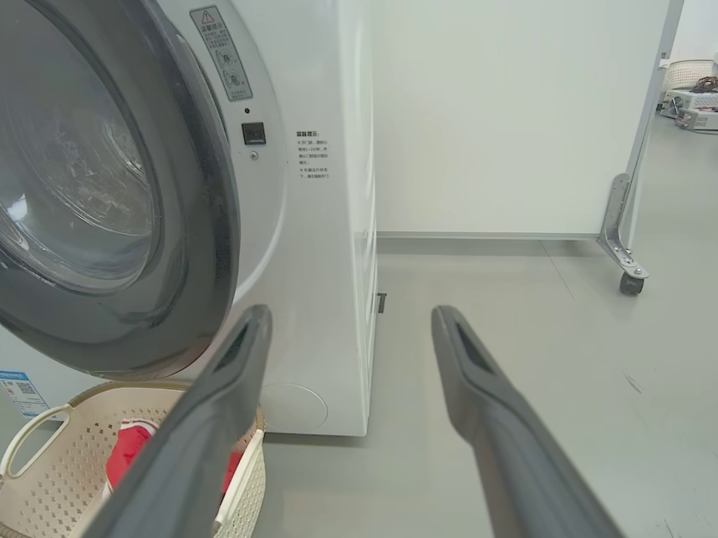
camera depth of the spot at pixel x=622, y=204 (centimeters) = 98
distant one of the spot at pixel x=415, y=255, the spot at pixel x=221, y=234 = spot at pixel x=415, y=255
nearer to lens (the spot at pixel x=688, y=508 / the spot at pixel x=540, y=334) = spot at pixel x=688, y=508
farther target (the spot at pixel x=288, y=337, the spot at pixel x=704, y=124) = spot at pixel x=704, y=124
